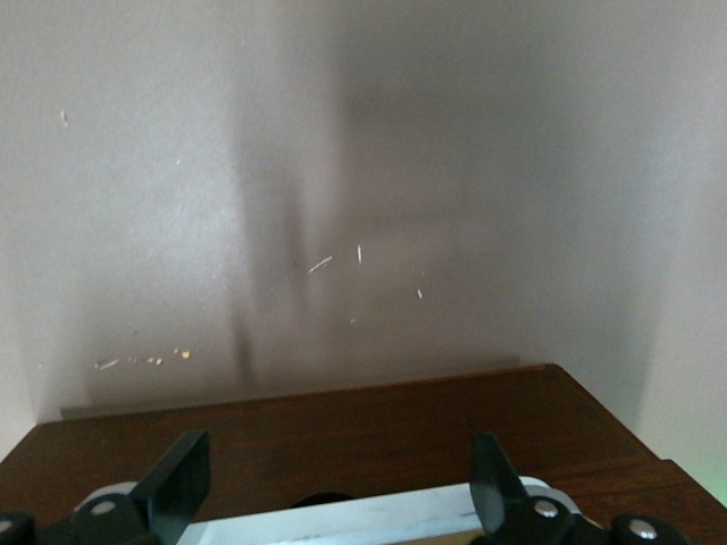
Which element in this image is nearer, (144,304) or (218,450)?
(218,450)

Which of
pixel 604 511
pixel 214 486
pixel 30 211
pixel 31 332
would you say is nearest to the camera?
pixel 604 511

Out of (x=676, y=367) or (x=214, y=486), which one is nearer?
(x=214, y=486)

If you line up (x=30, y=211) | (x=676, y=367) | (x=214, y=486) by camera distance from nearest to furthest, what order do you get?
(x=214, y=486) → (x=30, y=211) → (x=676, y=367)

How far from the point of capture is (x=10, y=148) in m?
0.22

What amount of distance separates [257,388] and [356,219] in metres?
0.13

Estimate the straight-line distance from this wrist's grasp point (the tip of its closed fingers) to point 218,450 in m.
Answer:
0.10

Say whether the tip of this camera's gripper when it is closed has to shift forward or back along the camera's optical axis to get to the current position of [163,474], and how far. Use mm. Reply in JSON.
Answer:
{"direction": "back", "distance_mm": 42}

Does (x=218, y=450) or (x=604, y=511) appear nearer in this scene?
(x=604, y=511)

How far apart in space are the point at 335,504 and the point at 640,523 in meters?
0.10

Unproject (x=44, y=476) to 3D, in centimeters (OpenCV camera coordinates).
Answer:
(-16.2, 10.0, 21.9)

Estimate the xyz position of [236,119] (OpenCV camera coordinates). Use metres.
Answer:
(-0.069, -0.084, 0.233)

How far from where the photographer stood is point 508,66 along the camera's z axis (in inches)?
9.66

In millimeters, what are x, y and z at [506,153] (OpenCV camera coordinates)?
(83, -74, 261)

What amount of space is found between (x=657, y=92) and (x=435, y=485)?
25.9cm

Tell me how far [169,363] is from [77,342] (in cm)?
5.3

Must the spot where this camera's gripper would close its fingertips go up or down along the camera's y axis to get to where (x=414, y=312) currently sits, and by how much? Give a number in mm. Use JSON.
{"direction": "up", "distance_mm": 39}

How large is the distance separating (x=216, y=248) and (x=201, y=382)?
0.09 metres

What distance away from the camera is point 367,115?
0.24 m

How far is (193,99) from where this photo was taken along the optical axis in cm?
22.6

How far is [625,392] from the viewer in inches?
13.10

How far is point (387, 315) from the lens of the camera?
0.28m

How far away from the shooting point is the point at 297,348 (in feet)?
0.92

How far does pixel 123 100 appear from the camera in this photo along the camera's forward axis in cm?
22.1

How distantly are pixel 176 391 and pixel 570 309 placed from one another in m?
0.27

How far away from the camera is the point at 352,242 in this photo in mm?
264

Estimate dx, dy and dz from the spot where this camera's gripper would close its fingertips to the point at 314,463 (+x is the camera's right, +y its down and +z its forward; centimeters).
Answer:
(-1.6, 3.2, 5.6)
